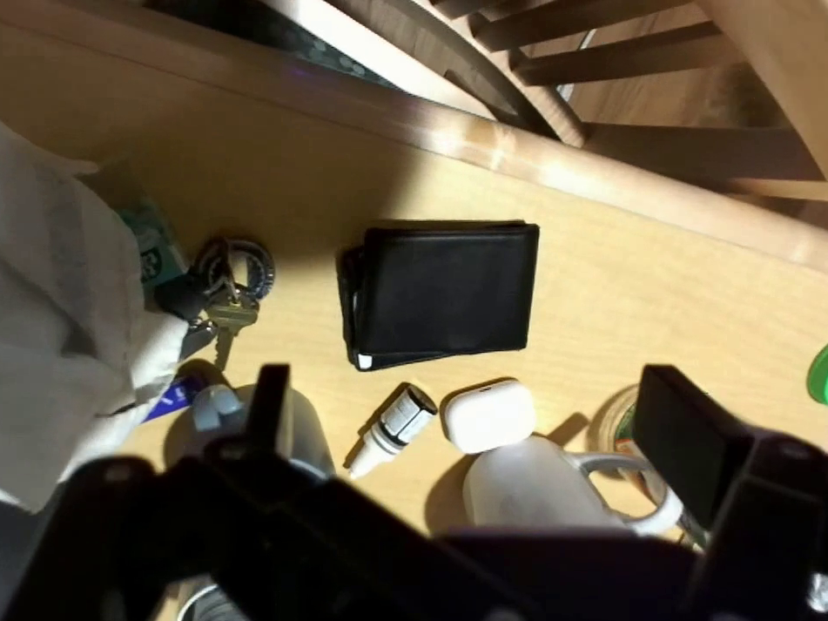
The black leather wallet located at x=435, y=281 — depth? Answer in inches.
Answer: 14.9 in.
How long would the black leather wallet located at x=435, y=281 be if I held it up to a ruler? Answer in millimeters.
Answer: 117 mm.
